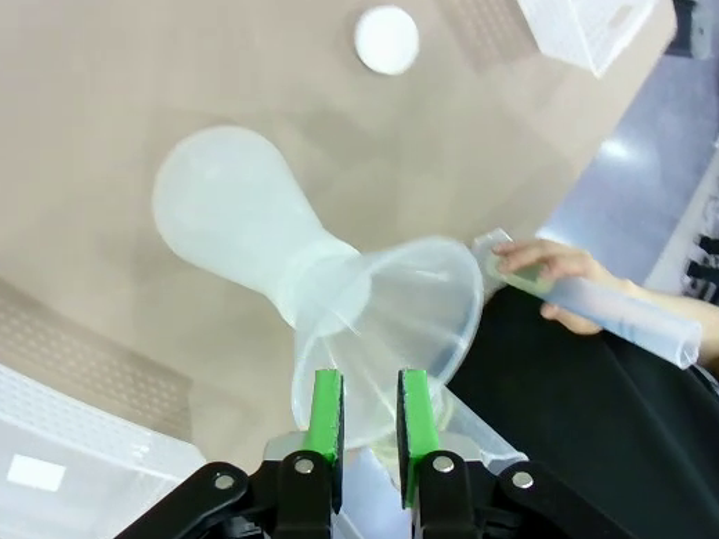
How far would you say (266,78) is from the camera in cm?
34.2

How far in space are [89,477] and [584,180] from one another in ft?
7.356

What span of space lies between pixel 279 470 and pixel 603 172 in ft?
8.118

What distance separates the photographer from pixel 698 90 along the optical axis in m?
2.582

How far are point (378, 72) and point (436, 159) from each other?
0.355 feet

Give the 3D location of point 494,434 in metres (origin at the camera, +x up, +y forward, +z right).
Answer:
(-0.178, 0.509, 0.146)

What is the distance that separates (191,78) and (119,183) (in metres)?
0.087

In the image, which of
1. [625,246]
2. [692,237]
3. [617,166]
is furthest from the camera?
[692,237]

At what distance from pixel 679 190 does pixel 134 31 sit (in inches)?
138.67

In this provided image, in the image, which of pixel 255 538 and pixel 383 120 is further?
pixel 383 120

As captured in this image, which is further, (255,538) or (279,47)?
(279,47)

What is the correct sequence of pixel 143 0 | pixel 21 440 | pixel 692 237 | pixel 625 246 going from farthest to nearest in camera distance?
pixel 692 237 → pixel 625 246 → pixel 21 440 → pixel 143 0

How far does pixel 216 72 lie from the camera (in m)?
0.320

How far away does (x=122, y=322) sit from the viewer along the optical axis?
1.160 ft

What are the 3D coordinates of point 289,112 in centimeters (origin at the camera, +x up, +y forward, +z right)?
(11.8, 36.4, -5.2)

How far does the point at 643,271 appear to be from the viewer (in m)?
2.986

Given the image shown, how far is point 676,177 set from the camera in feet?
9.204

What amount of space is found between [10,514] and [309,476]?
1.454 feet

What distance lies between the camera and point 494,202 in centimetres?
53.0

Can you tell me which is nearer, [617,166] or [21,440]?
[21,440]

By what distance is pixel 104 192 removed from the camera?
310 mm

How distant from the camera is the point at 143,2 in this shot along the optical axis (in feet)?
0.889

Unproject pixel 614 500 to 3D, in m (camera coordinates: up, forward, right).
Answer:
(-0.223, 0.408, 0.249)
